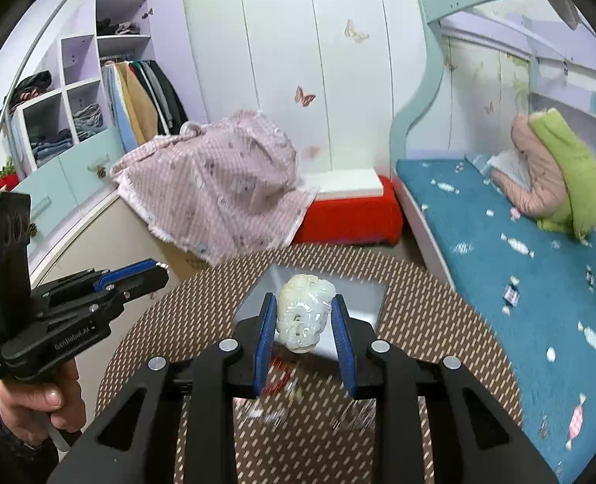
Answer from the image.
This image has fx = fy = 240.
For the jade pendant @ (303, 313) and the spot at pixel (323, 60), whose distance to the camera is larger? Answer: The spot at pixel (323, 60), it's more distant.
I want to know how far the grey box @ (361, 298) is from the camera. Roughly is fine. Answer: Maybe 232mm.
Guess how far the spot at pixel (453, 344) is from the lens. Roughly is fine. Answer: Roughly 222mm from the viewpoint.
